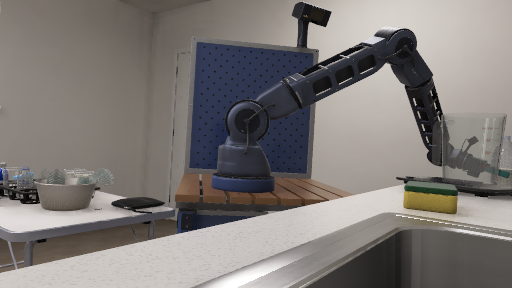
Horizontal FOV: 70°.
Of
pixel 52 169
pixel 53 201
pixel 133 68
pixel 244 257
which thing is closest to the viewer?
pixel 244 257

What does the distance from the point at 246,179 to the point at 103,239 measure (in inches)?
112.06

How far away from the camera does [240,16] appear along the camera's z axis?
3848mm

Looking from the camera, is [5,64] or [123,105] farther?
[123,105]

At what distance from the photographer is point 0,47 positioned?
3.351m

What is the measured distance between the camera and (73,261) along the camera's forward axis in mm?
220

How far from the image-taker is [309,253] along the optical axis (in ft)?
0.841

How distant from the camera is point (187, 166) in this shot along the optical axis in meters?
1.551

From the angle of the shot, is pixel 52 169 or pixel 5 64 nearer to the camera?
pixel 5 64

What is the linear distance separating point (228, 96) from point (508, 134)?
2014mm

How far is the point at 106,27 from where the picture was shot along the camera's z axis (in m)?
4.180

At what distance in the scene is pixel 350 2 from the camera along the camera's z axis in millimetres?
3138

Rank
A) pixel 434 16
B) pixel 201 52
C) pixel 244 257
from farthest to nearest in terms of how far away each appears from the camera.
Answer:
pixel 434 16
pixel 201 52
pixel 244 257

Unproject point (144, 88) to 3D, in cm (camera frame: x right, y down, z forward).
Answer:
(-141.1, -70.2, 463.7)

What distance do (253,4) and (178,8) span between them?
1147 millimetres

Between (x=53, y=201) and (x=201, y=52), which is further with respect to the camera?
(x=201, y=52)

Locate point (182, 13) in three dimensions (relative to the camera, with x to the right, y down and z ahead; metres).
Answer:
(-0.878, -1.558, 4.376)

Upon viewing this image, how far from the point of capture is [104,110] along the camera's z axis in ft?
13.818

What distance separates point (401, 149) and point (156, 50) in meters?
3.227

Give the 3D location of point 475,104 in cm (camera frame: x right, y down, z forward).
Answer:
(154.0, -27.7, 257.1)

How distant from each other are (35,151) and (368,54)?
3.580 metres

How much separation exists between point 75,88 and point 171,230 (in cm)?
183.6

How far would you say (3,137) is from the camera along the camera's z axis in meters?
3.407
